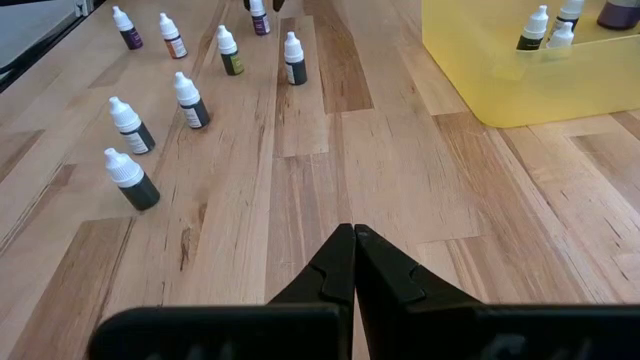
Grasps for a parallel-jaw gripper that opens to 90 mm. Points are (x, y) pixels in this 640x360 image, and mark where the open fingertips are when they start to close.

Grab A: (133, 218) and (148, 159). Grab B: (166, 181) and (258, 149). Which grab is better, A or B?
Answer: A

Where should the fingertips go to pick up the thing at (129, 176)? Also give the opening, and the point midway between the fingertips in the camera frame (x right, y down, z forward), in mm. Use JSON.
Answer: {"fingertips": [[86, 206], [184, 166]], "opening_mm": 66, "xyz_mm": [-125, 3, 220]}

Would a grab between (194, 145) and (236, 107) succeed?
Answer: No

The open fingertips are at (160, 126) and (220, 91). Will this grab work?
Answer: Yes

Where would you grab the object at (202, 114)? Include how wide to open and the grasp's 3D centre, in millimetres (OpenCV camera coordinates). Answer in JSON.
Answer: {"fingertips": [[174, 127], [211, 92]], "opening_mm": 52, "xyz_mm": [-110, -63, 280]}

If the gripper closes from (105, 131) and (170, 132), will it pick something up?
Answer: Yes

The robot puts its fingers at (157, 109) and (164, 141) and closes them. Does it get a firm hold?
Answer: No

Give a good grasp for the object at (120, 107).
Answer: [[124, 155], [145, 115]]

